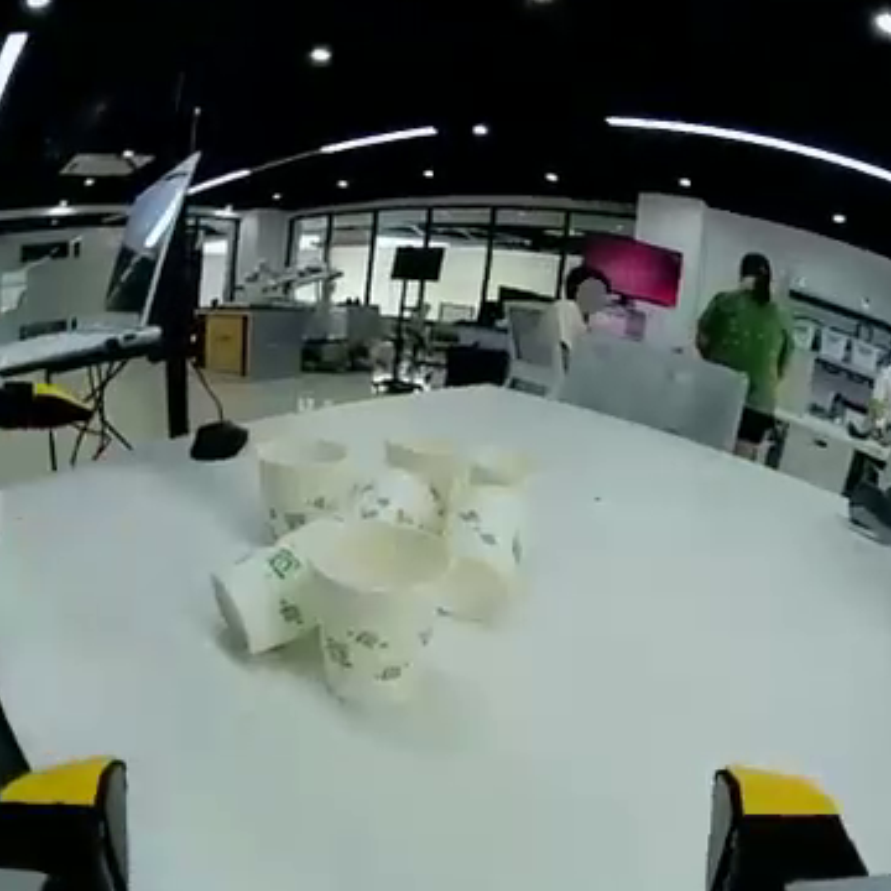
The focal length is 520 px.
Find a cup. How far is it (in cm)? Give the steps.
Pixel: (382, 570)
Endpoints: (375, 702), (384, 522)
Span in the image = √((384 − 375)² + (702 − 522)²) = 180 px
Actual span ≈ 9.9 cm
Distance = focal length × actual span ÷ span in the image = 520 × 9.9 ÷ 180 = 28.6 cm
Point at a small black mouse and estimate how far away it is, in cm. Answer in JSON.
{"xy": [223, 439], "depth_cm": 63.1}
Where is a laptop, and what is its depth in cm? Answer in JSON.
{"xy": [124, 290], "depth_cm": 65.0}
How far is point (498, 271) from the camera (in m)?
5.389
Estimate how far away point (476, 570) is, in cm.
34.3
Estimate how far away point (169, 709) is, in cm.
24.9
